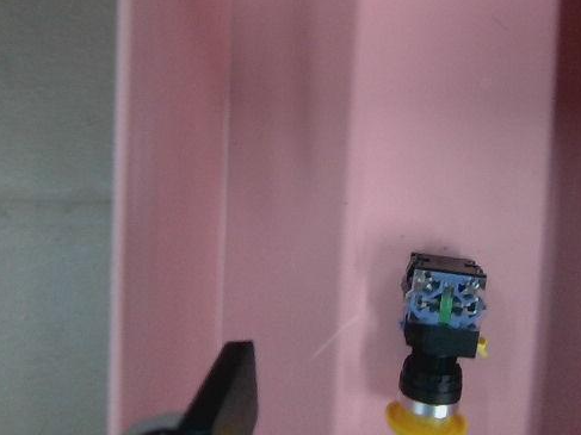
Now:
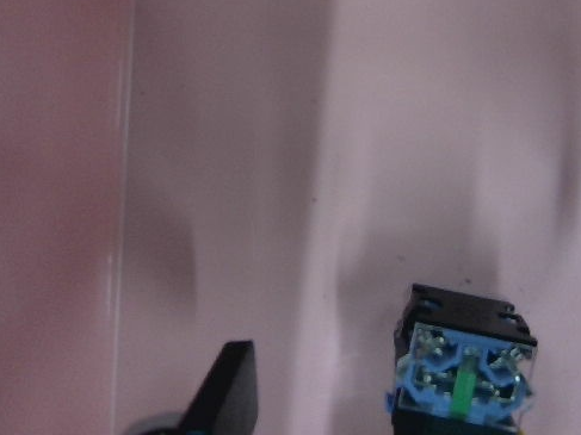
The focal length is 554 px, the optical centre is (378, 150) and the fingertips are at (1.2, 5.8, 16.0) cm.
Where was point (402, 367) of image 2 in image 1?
[408, 297]
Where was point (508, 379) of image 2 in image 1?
[472, 300]
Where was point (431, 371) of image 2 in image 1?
[425, 299]
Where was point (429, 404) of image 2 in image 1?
[426, 318]
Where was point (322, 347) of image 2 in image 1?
[356, 296]
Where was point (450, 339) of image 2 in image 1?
[435, 277]
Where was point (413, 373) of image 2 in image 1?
[415, 300]
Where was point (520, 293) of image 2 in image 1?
[478, 254]
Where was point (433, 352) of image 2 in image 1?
[426, 287]
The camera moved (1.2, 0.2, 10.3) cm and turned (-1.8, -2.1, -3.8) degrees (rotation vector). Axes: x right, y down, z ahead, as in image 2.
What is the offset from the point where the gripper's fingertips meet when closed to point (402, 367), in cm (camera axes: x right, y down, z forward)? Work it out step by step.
Same point in image 1: (408, 297)
Lens distortion: small
With the camera's turn undone = (408, 297) rotated by (1.8, 2.1, 3.8) degrees = (419, 281)
Disparity in y = 281 - 367 = -86 px
Pixels from centre = 281 - 150 = 131 px
Depth = (focal length * move down - pixels from centre * move ahead) / disparity = (554 * 0.2 - 131 * 10.3) / (-86) = (110.8 - 1349.3) / (-86) = -1238.5 / (-86) = 14.4 cm
Right of the camera = (x - centre x) * depth / focal length = (402 - 378) * 14.4 / 554 = 0.6 cm
Down from the camera = (y - centre y) * depth / focal length = (367 - 150) * 14.4 / 554 = 5.6 cm
Offset = (right, down, depth) - fingertips = (0.6, 5.6, 14.4) - (1.2, 5.8, 16.0) = (-0.6, -0.2, -1.6) cm
Between the fingers? yes
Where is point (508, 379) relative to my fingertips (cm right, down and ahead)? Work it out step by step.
Same point in image 1: (472, 300)
Lens distortion: small
With the camera's turn undone = (472, 300) rotated by (1.8, 2.1, 3.8) degrees = (483, 289)
Disparity in y = 289 - 379 = -90 px
Pixels from centre = 289 - 150 = 139 px
Depth = (focal length * move down - pixels from centre * move ahead) / disparity = (554 * 0.2 - 139 * 10.3) / (-90) = (110.8 - 1431.7) / (-90) = -1320.9 / (-90) = 14.7 cm
Right of the camera = (x - centre x) * depth / focal length = (508 - 378) * 14.7 / 554 = 3.4 cm
Down from the camera = (y - centre y) * depth / focal length = (379 - 150) * 14.7 / 554 = 6.1 cm
Offset = (right, down, depth) - fingertips = (3.4, 6.1, 14.7) - (1.2, 5.8, 16.0) = (2.2, 0.3, -1.3) cm
Between the fingers? maybe
